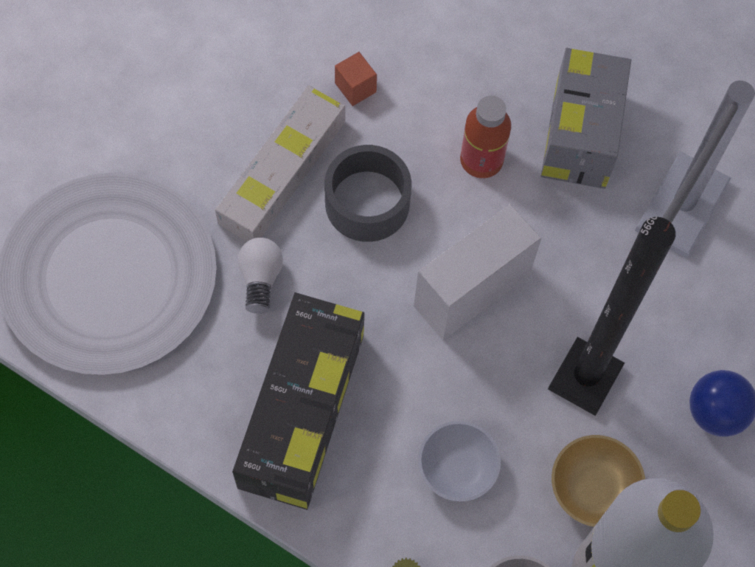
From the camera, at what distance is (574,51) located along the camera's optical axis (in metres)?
1.501

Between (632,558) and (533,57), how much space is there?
2.177 ft

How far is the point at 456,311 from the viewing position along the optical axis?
1394mm

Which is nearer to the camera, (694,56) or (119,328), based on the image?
(119,328)

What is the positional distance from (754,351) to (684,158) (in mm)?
226

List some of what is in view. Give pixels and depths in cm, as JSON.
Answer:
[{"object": "block", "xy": [355, 78], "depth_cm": 152.4}, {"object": "box", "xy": [586, 118], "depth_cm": 147.0}]

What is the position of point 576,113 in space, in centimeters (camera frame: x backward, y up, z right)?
(-147.2, 17.9, 21.0)

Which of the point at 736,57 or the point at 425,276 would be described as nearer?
the point at 425,276

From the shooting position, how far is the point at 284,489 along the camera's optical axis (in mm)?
1328

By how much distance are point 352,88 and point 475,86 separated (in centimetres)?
14.7

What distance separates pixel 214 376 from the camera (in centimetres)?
143.5

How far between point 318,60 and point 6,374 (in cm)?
100.1

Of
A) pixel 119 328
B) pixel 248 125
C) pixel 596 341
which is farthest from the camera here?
pixel 248 125

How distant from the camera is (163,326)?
56.79 inches

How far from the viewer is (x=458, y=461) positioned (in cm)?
140.2

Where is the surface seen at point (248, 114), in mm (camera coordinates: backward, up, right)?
(-1550, 187, -144)

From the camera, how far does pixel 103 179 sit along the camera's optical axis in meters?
1.499

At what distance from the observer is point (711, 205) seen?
150.3 cm
